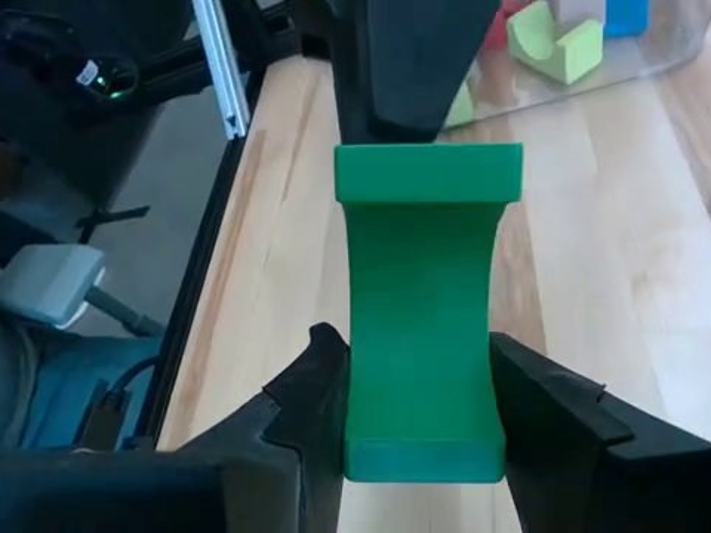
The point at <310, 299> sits 31.0 cm from the camera.
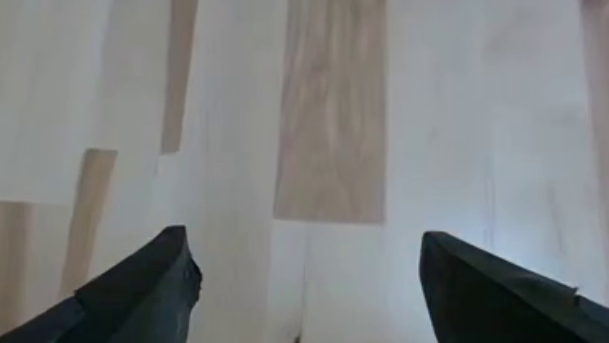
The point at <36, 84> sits 23.7 cm from the camera.
